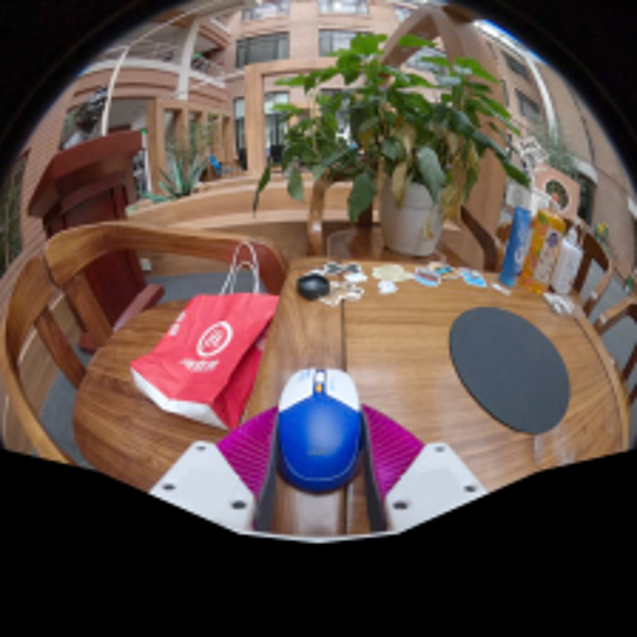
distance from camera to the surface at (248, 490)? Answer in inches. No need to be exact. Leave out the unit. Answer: 3
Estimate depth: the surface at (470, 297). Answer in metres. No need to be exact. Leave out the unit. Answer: 0.34
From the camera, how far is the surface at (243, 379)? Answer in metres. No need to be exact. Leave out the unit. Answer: 0.38
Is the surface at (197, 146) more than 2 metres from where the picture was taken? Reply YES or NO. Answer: YES
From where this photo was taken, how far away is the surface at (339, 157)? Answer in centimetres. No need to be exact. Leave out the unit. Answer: 64
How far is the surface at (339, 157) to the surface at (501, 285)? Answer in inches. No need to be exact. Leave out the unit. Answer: 23
